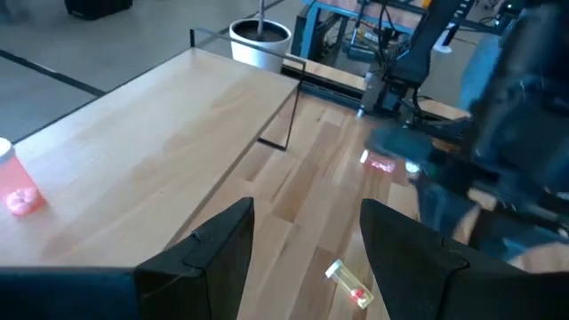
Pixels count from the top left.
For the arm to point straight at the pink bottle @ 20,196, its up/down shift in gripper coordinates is 4.5 centimetres down.
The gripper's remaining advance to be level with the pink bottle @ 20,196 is 10.1 centimetres.
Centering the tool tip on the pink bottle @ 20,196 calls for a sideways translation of 21.6 centimetres left.
